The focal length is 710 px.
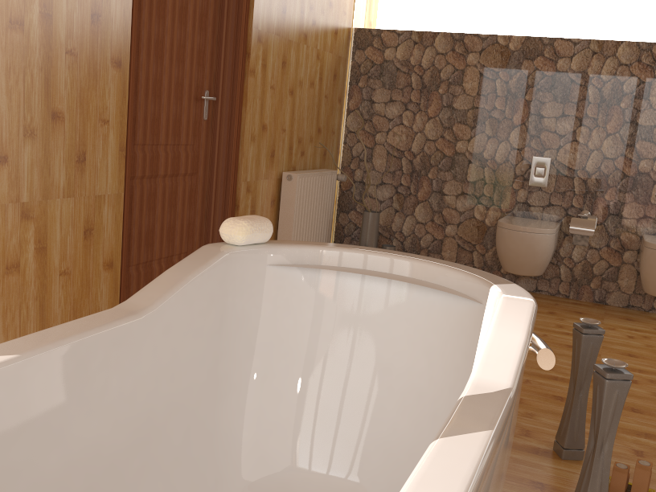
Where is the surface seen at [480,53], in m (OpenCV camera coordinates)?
(1.04, -1.31, 4.86)

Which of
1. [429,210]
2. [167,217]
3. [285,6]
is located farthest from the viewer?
[429,210]

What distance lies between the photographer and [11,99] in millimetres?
2413

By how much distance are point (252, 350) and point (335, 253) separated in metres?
0.36

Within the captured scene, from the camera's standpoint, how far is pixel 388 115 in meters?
5.15

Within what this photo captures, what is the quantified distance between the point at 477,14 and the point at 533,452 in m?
3.32

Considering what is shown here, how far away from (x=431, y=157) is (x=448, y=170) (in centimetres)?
15

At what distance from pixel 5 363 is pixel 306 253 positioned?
0.96 m

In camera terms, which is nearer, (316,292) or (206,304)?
(206,304)

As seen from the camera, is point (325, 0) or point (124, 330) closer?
point (124, 330)

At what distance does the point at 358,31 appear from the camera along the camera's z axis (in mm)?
5156

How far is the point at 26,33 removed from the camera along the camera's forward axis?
2.43 meters

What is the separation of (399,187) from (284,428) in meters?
3.40

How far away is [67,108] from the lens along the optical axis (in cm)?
266

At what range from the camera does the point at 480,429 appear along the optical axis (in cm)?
111

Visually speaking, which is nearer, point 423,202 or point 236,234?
point 236,234

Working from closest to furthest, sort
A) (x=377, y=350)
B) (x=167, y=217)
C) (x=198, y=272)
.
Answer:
(x=198, y=272) < (x=377, y=350) < (x=167, y=217)

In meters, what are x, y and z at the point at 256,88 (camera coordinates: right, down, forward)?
(-0.40, -0.88, 3.99)

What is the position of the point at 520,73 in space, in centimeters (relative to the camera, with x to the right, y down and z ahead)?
(129, -115, 477)

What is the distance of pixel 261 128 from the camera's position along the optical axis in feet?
13.5

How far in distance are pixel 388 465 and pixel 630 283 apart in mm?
3343

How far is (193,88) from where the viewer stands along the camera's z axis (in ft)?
12.1

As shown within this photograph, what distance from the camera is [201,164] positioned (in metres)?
3.86
